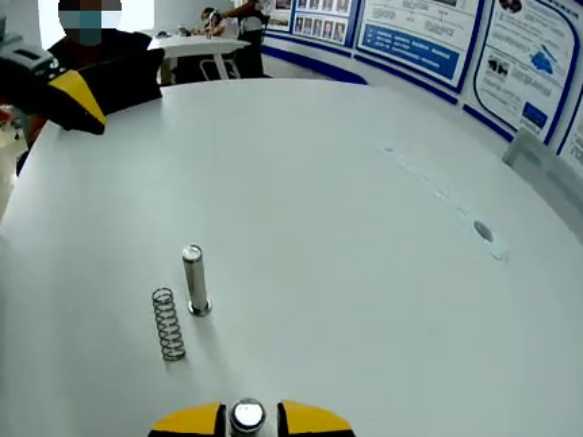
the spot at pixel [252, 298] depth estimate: 206 mm
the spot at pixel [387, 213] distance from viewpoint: 327 mm
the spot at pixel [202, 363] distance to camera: 159 mm
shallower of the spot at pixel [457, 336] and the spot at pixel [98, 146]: the spot at pixel [457, 336]
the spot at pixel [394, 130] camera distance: 593 mm
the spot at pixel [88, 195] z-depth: 272 mm
